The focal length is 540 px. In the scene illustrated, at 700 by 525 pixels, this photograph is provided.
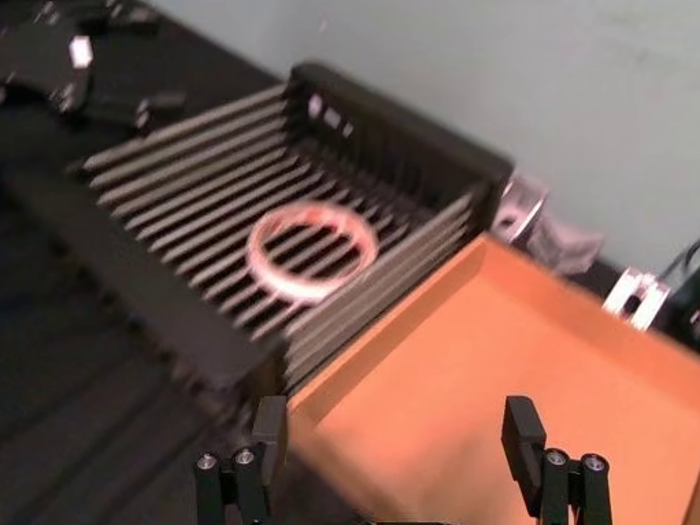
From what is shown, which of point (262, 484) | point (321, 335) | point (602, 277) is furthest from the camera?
point (602, 277)

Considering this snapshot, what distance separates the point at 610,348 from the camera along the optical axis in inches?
14.42

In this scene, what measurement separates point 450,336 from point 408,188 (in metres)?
0.135

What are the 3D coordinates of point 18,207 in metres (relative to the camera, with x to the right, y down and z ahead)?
(-0.265, -0.044, 0.442)

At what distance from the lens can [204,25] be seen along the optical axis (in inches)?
28.10

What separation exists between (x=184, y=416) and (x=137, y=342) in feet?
0.216

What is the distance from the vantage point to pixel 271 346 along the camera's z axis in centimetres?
25.5

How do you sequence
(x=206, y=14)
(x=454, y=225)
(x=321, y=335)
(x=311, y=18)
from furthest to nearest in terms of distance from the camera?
1. (x=206, y=14)
2. (x=311, y=18)
3. (x=454, y=225)
4. (x=321, y=335)

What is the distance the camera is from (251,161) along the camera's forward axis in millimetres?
483

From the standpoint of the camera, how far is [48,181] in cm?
32.5

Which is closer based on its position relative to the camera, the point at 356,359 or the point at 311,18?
the point at 356,359

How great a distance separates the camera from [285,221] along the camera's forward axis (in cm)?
41.9

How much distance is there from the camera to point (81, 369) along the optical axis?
0.338m

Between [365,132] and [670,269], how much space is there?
0.274 metres

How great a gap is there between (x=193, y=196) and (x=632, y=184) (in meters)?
0.353

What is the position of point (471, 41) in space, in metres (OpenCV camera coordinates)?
(0.106, -0.191, 0.457)

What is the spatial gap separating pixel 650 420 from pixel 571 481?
0.230 m

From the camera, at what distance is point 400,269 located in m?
0.331

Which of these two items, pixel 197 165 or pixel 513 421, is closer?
pixel 513 421

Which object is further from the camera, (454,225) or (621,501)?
(454,225)

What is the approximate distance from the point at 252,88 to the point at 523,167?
32.0 cm

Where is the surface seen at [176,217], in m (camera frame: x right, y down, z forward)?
(-0.134, -0.035, 0.423)

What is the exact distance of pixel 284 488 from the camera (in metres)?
0.293
